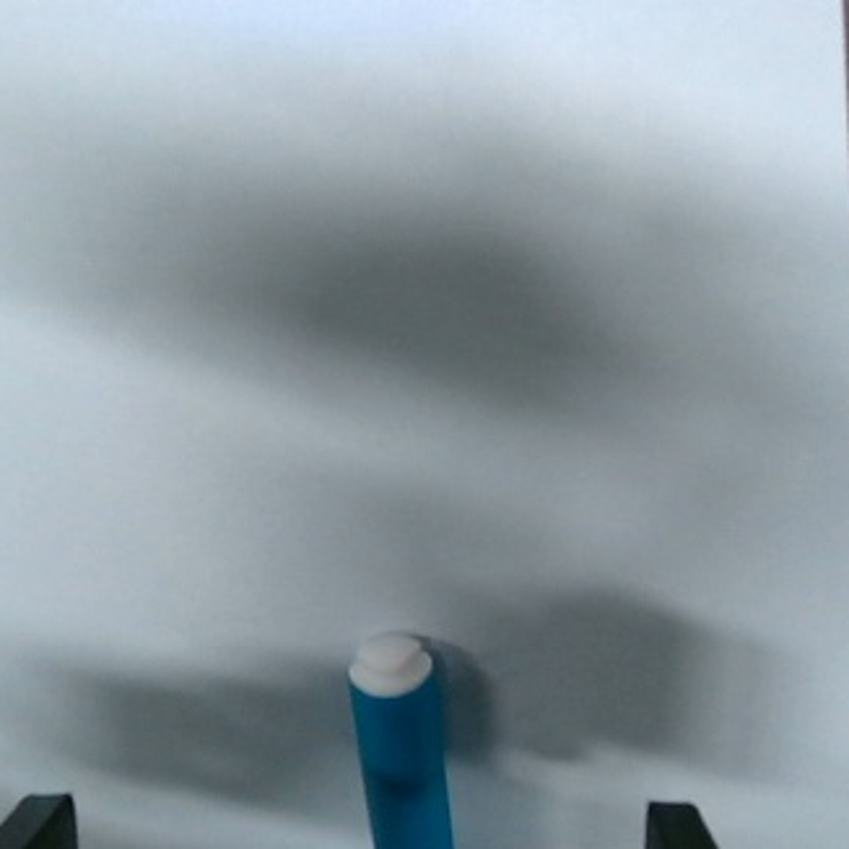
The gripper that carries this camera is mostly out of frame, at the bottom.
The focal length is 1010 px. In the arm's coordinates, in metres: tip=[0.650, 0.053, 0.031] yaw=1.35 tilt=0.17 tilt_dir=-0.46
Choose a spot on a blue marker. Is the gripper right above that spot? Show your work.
Blue marker: pixel (393, 681)
Going straight down, the gripper lands at: (380, 765)
Offset right in the picture ≈ 0.003 m
Offset up in the picture ≈ 0.015 m
Picture right, in the arm's axes = (cos(yaw), sin(yaw)) = (cos(1.35), sin(1.35)) = (0.219, 0.976)
Picture up, in the arm's axes = (-sin(yaw), cos(yaw)) = (-0.976, 0.219)
Move = offset right · picture right + offset up · picture up = 0.003 · (0.219, 0.976) + 0.015 · (-0.976, 0.219) = (-0.014, 0.006) m
Goal = tip + move = (0.650, 0.053) + (-0.014, 0.006) = (0.636, 0.059) m
Distance to move = √((-0.014)² + 0.006²) = 0.015 m
Lined up (within 0.02 m)? 0.015 < 0.02, so yes
